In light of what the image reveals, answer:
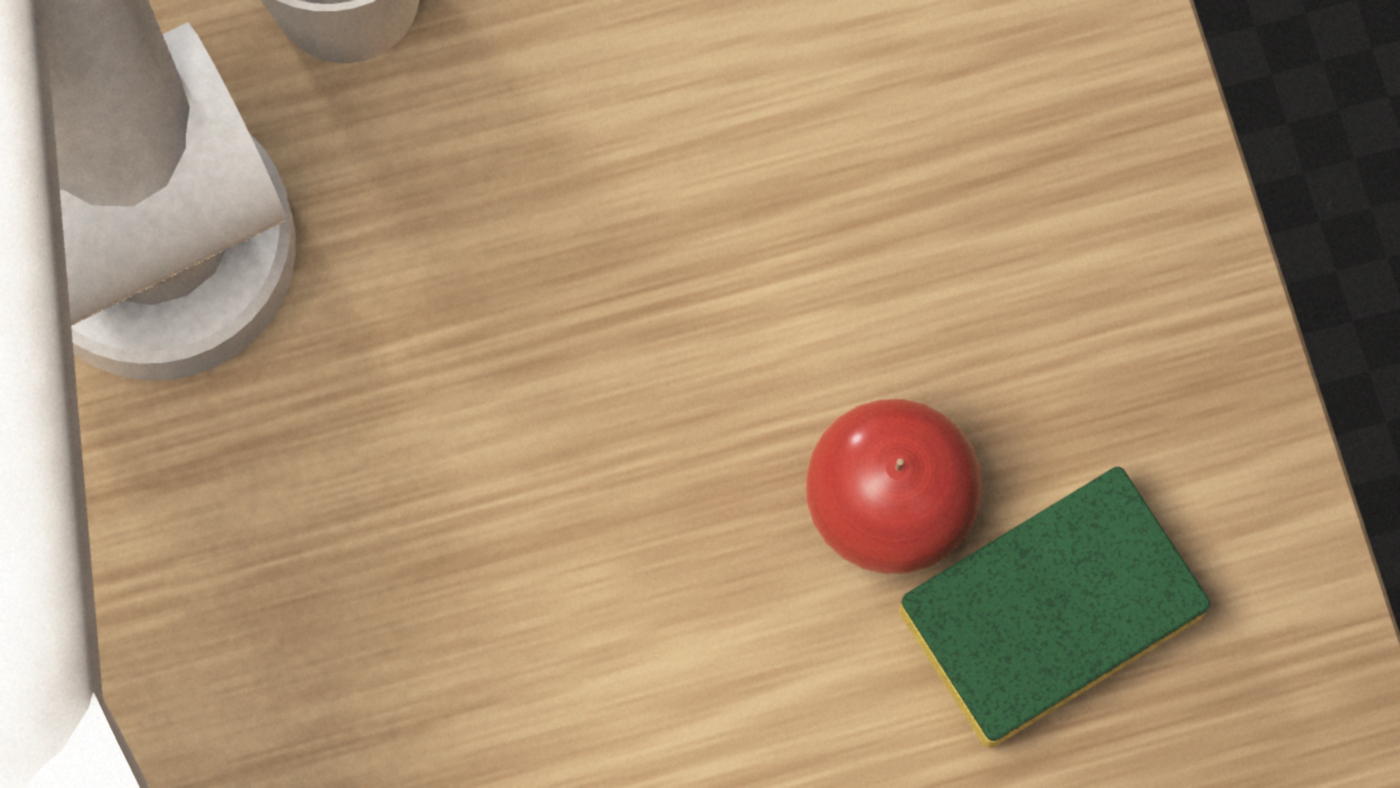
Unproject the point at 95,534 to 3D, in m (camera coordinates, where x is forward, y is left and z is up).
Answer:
(1.661, 0.244, -0.057)

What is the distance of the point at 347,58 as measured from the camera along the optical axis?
1702 mm

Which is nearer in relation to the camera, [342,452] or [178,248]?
[178,248]

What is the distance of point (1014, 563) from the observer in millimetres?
1639

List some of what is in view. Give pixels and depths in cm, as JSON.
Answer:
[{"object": "sponge", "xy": [1053, 606], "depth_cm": 163.4}]

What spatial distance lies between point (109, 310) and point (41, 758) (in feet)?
0.989

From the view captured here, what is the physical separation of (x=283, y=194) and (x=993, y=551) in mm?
320

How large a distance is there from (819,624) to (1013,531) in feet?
0.285

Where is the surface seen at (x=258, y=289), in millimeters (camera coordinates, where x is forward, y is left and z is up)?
(1651, 177, 42)

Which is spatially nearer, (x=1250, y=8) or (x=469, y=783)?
(x=469, y=783)

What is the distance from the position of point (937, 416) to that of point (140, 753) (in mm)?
344

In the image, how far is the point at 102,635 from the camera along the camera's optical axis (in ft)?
5.417

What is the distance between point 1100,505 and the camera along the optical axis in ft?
5.396

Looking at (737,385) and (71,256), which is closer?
(71,256)

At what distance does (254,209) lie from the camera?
1571 mm

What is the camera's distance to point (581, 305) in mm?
1687

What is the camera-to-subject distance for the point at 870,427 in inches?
63.59

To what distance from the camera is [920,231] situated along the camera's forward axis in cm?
169.7
